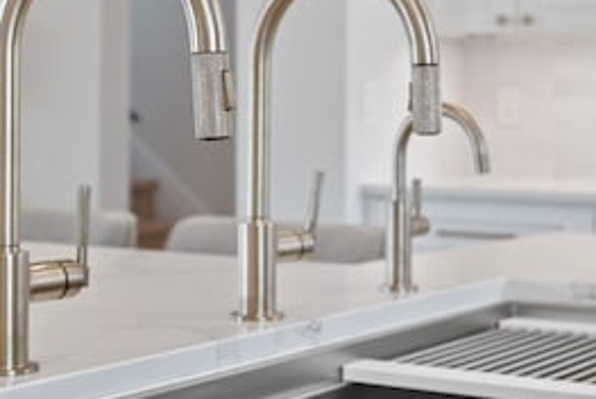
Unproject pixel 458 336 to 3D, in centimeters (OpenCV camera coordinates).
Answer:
(20, 17, 183)

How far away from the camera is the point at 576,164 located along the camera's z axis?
443cm

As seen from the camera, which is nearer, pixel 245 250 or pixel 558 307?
pixel 245 250

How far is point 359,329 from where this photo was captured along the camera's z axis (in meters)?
1.61

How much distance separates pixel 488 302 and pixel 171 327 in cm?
55

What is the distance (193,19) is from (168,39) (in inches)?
238

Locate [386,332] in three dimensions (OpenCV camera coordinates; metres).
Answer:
(0.10, 0.15, 1.65)

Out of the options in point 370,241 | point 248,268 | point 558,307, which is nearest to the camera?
point 248,268

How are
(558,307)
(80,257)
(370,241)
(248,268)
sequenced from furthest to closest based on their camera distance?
(370,241)
(558,307)
(248,268)
(80,257)

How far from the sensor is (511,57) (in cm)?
450

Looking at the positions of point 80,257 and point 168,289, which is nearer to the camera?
point 80,257

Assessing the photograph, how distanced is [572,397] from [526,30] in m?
2.84

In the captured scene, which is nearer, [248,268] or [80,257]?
[80,257]

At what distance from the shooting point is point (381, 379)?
5.01 ft

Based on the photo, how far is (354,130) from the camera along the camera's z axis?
4122 millimetres

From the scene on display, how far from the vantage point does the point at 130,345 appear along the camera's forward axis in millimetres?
1393

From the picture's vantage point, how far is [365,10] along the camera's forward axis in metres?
4.15

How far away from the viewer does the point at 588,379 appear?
152cm

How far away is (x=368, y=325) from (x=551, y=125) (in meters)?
2.94

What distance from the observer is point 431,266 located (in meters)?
2.07

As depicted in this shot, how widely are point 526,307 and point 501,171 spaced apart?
2612mm

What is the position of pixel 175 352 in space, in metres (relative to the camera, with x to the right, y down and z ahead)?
(-0.11, 0.14, 1.36)

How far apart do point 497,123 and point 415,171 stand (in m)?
0.38
